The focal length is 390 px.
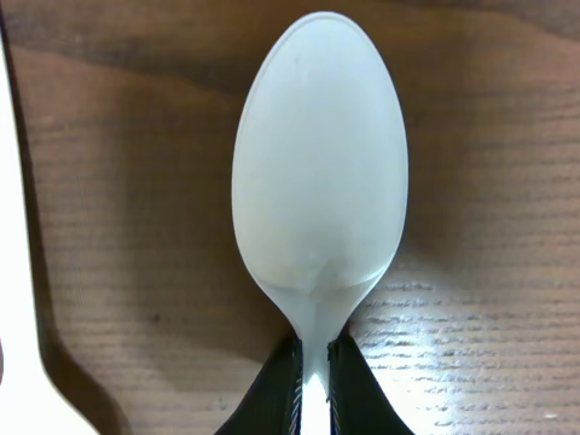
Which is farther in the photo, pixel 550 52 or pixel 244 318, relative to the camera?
pixel 244 318

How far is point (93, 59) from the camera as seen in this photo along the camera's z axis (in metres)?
0.082

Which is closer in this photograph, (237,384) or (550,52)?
(550,52)

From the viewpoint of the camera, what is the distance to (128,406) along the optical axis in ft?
0.344

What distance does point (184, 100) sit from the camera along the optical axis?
0.272 feet

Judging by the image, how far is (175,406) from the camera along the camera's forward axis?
10.4 cm

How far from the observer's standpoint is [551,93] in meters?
0.077

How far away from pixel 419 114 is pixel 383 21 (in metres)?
0.020

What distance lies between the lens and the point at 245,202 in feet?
0.280

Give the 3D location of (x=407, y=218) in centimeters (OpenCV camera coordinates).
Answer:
(2.6, 0.0, 8.6)

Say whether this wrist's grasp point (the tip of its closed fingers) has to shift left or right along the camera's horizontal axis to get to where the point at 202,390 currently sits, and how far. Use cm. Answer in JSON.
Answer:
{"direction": "left", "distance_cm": 2.7}

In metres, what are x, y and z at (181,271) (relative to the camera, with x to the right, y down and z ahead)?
(-0.025, 0.013, 0.093)

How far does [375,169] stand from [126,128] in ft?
0.176

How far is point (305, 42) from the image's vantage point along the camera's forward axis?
7.7 centimetres

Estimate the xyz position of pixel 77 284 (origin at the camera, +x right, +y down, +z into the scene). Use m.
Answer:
(-0.050, 0.016, 0.096)

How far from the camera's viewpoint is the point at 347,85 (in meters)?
0.079

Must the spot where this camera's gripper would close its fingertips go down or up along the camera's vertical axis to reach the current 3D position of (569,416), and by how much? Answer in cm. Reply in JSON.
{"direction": "down", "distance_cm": 1.8}

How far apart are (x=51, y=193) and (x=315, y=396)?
7.9cm

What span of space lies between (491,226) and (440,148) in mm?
22

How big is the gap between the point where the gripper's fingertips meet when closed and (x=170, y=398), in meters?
0.038

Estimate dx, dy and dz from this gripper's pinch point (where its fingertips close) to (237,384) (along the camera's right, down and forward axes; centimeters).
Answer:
(-1.8, 0.9, 0.6)

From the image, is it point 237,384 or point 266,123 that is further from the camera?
point 237,384

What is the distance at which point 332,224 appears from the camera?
0.283ft
